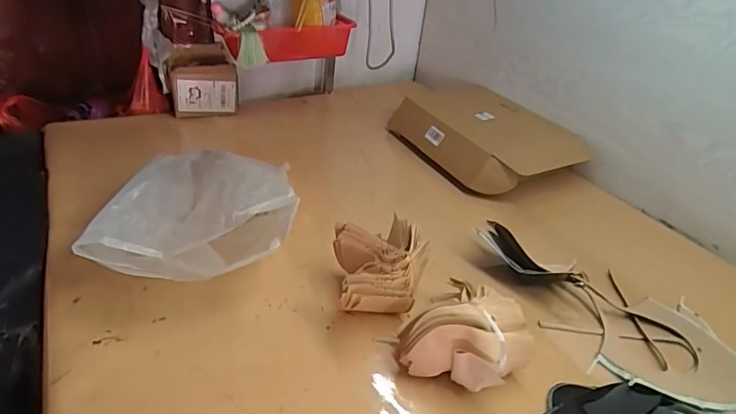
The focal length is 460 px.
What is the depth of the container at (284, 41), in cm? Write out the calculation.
Edge pixels: (223, 41), (355, 26)
True span ≈ 30.2 cm
Span in the image = √((355 - 223)² + (41 - 26)²) = 133 px
Distance from the camera = focal length · true span / span in the image = 460 · 30.2 / 133 = 104.5 cm
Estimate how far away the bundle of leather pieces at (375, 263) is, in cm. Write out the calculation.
Edge pixels: (395, 212), (395, 313)
True span ≈ 14.4 cm
Span in the image = 313 - 212 = 101 px
Distance from the camera = focal length · true span / span in the image = 460 · 14.4 / 101 = 65.6 cm
